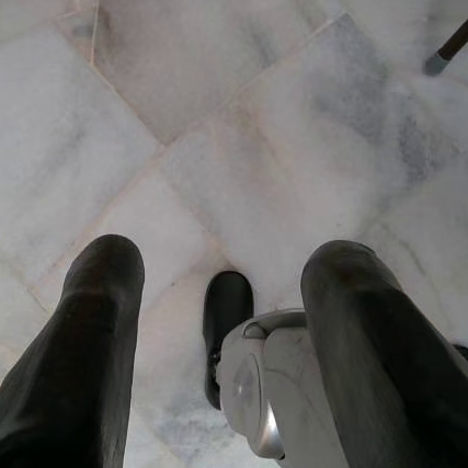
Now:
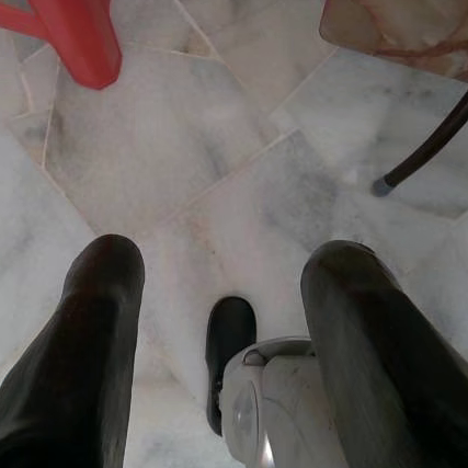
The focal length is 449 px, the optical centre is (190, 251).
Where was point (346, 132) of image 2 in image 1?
[395, 13]
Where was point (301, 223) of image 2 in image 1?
[353, 106]
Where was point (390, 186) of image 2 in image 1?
[445, 60]
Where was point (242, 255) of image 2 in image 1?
[294, 141]
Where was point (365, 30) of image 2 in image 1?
out of view
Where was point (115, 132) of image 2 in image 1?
[162, 25]
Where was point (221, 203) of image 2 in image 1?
[271, 90]
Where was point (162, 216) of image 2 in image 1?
[212, 106]
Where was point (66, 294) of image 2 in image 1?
on the gripper
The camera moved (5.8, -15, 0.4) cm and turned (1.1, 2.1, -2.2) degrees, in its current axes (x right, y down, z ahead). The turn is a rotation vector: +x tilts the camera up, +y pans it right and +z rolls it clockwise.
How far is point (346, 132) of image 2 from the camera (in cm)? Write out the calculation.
In image 1: (395, 13)
Lens distortion: small
With the camera's turn undone = (395, 13) rotated by (-1.1, -2.1, 2.2) degrees = (382, 35)
Shift in y = 35 − 132 = -97 px
Pixels from centre = 35 − 251 = -216 px
Depth = (focal length × move down − pixels from centre × move ahead) ÷ shift = (449 × (-15) − (-216) × 0.4) ÷ (-97) = (-6735 − (-86.4)) ÷ (-97) = -6648.6 ÷ (-97) = 68.5 cm
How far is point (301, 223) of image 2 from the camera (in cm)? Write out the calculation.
In image 1: (353, 106)
Lens distortion: small
With the camera's turn undone = (353, 106) rotated by (-1.1, -2.1, 2.2) degrees = (339, 123)
Shift in y = 123 − 223 = -100 px
Pixels from centre = 123 − 251 = -128 px
Depth = (focal length × move down − pixels from centre × move ahead) ÷ shift = (449 × (-15) − (-128) × 0.4) ÷ (-100) = (-6735 − (-51.2)) ÷ (-100) = -6683.8 ÷ (-100) = 66.8 cm
